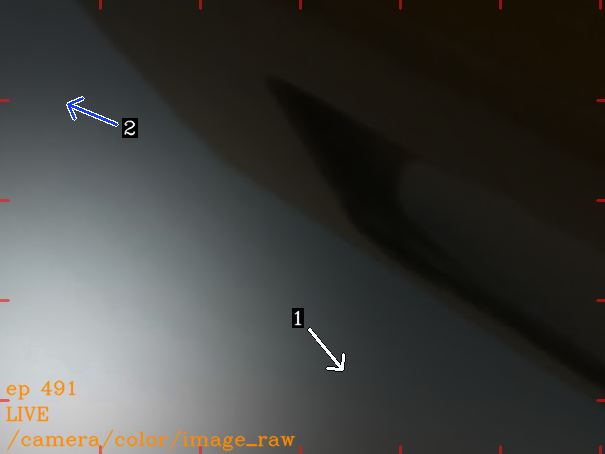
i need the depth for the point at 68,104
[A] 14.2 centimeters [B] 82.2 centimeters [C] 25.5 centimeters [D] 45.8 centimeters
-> D
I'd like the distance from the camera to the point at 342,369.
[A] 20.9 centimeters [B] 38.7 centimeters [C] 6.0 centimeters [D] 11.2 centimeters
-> B
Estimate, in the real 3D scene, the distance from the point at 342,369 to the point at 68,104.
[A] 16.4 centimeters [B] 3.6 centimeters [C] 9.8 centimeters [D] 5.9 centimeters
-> A
